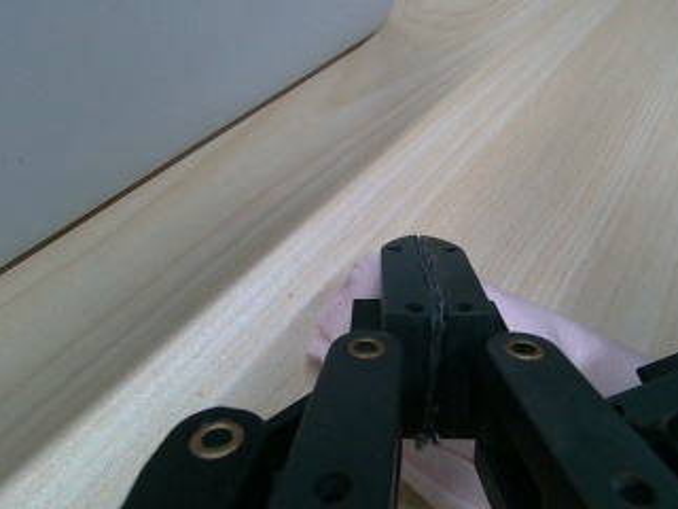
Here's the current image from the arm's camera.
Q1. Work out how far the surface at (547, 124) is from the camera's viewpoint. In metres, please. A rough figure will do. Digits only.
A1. 0.19

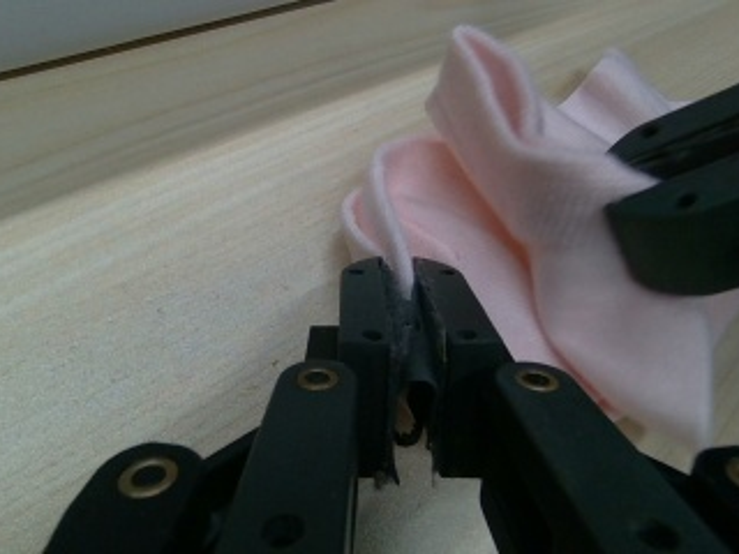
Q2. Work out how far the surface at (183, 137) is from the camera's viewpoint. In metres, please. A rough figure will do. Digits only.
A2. 0.13

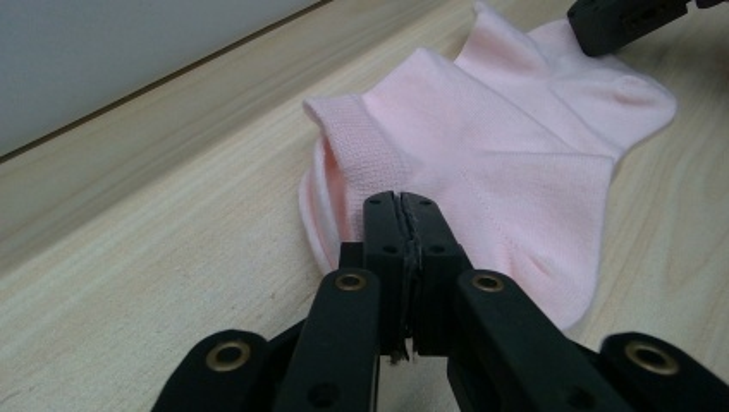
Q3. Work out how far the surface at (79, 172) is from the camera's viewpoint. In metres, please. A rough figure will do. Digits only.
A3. 0.13

